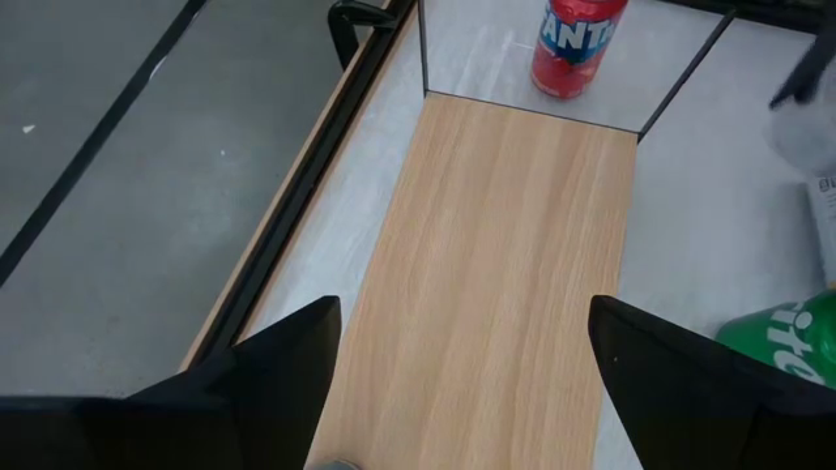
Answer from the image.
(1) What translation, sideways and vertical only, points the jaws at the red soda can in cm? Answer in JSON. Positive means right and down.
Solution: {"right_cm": 11.9, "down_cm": -10.6}
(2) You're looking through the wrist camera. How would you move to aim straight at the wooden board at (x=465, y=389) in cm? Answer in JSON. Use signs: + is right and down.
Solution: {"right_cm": 2.2, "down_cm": 15.5}
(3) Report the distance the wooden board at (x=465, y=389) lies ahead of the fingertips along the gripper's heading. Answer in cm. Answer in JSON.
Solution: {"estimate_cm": 15.8}
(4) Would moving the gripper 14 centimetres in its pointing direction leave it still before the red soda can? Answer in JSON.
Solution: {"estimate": true}
